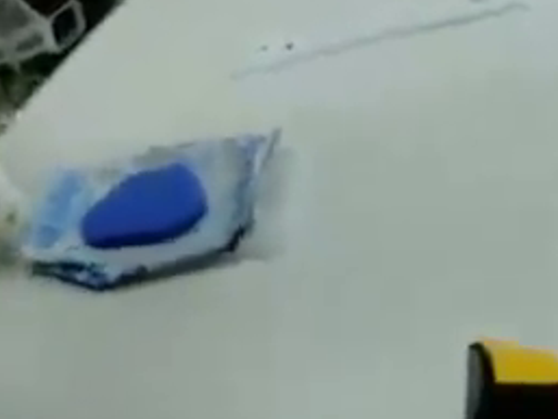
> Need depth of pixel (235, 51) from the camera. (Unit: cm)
50.2 cm
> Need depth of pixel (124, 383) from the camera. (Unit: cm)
24.3 cm
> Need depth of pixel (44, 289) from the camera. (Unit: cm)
32.8 cm
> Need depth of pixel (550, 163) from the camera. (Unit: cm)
23.6 cm
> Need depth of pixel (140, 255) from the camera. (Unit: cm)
30.7 cm
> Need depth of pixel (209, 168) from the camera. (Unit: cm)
33.9 cm
